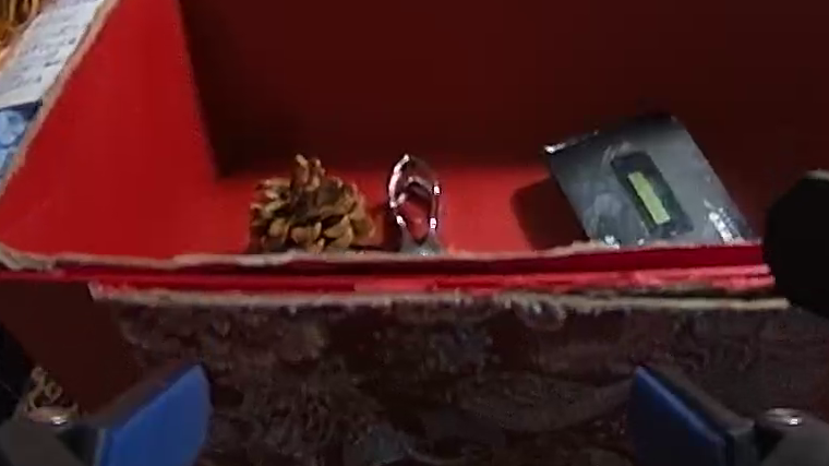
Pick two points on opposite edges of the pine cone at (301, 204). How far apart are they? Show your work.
True size ≈ 4.7 cm
Endpoints: (251, 204), (370, 204)
Size in pixels = 370 - 251 = 119 px
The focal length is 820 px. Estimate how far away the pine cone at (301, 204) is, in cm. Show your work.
Depth = focal length * true size / size in pixels = 820 * 4.7 / 119 = 32.4 cm
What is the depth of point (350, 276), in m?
0.182
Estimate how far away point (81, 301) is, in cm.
19.2
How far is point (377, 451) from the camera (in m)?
0.244
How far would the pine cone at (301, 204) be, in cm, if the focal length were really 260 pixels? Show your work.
Depth = focal length * true size / size in pixels = 260 * 4.7 / 119 = 10.3 cm
